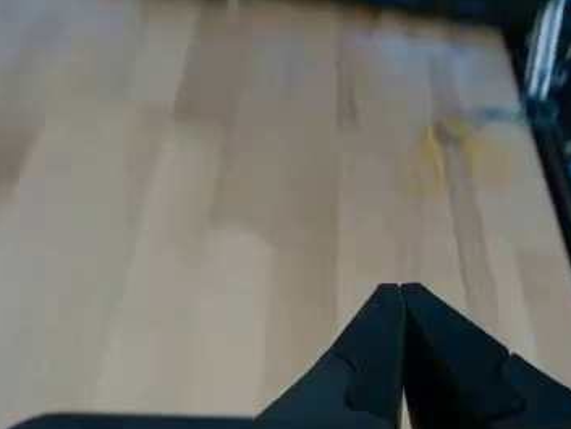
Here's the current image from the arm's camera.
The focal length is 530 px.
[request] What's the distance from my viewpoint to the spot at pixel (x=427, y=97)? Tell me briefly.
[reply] Looks like 0.493 m.
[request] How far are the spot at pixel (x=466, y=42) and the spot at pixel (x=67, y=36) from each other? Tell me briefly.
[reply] My estimate is 0.401 m.
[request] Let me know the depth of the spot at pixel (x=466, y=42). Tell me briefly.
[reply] Its depth is about 0.556 m.
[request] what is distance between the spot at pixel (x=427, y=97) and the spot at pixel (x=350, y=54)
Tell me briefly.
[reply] Close to 0.091 m.
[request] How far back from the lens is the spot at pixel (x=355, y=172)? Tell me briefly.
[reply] Roughly 0.429 m.
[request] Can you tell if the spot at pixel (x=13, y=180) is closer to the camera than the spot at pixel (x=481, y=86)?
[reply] yes
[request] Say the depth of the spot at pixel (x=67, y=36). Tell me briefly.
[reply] Looks like 0.494 m.
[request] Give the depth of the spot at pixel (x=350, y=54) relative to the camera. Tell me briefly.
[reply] Estimated at 0.522 m.
